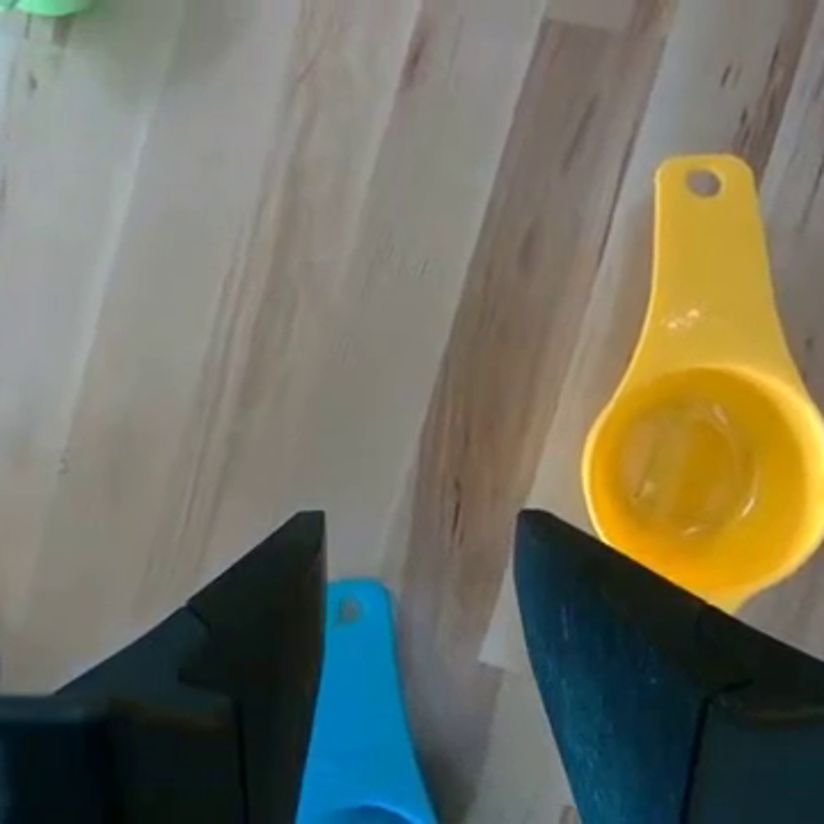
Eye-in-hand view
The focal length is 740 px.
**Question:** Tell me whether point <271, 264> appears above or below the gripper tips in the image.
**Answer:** above

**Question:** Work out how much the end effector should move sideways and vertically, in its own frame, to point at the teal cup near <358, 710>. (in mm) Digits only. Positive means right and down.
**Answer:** (-12, 127)

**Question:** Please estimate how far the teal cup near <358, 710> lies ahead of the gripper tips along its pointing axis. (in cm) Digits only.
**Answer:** 11.0

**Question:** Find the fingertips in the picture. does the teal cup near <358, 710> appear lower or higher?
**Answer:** lower

